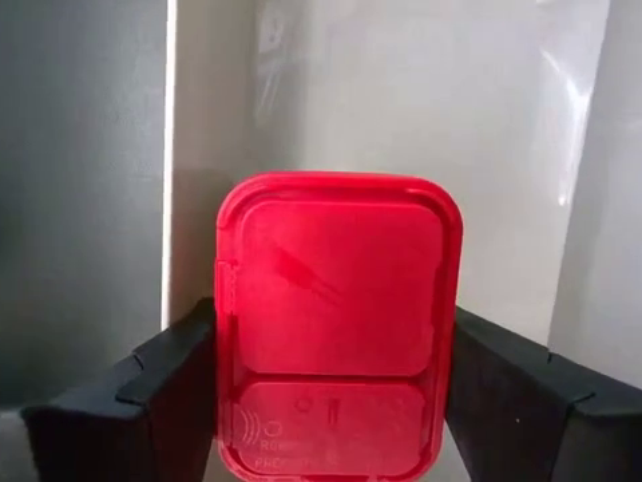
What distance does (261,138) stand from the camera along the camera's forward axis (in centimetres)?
16.5

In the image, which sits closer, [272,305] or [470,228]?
[272,305]

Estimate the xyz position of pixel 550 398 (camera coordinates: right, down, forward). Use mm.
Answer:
(32, 22, 64)

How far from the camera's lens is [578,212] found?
180mm

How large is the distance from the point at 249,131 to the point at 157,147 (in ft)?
0.120

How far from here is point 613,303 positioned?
18.6 cm

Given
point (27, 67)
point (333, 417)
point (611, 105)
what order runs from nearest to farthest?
point (333, 417) < point (27, 67) < point (611, 105)

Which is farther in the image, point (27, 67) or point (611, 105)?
point (611, 105)

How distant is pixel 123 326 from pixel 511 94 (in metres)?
0.179

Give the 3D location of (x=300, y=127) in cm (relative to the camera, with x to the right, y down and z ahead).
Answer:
(-0.8, -4.3, 16.4)

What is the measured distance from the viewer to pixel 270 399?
0.086 meters

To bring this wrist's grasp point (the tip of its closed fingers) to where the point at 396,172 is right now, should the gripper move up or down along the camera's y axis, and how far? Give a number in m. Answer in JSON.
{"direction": "up", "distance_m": 0.046}

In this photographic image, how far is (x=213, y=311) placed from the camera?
9.2 centimetres

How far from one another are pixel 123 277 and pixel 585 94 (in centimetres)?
19.5

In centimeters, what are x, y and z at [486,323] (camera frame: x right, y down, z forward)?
(3.3, 1.7, 9.0)

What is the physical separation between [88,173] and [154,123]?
33 millimetres

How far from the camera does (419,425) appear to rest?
9.0cm

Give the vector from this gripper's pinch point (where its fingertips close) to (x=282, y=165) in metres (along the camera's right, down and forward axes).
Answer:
(-0.015, -0.049, 0.056)

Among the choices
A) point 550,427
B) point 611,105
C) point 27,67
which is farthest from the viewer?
point 611,105

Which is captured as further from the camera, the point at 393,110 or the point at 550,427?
the point at 393,110

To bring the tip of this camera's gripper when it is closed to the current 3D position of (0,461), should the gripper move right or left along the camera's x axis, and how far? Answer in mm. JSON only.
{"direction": "left", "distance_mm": 27}

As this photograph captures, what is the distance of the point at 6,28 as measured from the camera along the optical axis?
0.488ft

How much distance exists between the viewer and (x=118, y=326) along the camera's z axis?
17.5 centimetres

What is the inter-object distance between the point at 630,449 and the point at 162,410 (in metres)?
0.058

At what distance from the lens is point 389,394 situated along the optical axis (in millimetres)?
89

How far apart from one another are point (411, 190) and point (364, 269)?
0.017 m

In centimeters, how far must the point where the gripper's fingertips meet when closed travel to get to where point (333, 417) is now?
2.7
